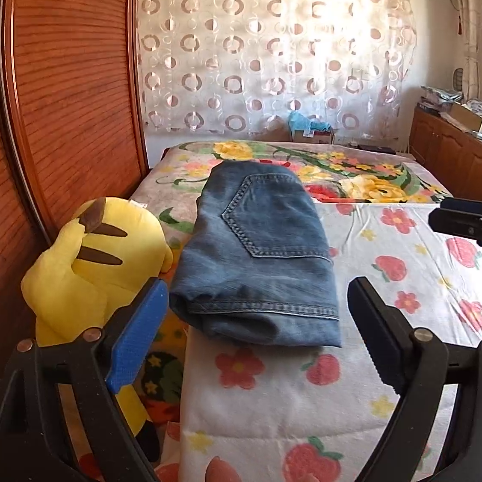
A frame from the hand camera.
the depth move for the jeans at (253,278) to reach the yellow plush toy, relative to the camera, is farther
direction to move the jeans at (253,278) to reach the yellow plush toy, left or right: left
